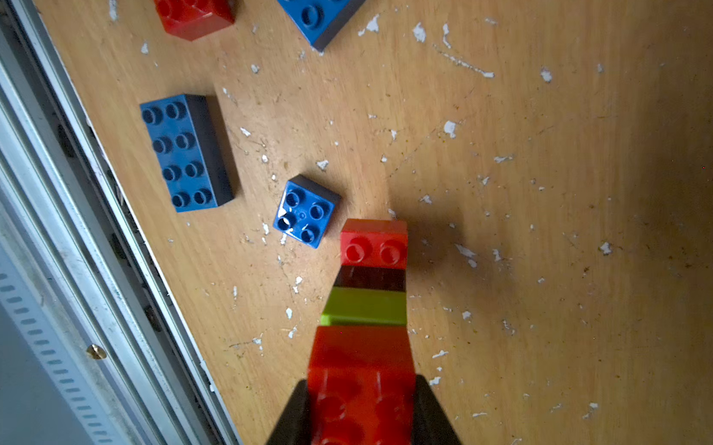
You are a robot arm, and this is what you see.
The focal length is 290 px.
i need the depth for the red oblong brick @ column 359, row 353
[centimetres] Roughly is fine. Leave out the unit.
9
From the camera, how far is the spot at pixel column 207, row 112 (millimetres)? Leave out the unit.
180
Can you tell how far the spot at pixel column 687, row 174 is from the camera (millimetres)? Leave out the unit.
158
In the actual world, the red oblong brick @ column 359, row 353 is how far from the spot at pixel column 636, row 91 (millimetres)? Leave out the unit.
184
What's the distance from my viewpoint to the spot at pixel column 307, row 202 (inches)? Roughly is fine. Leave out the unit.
7
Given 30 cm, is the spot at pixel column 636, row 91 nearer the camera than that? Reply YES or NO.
YES.
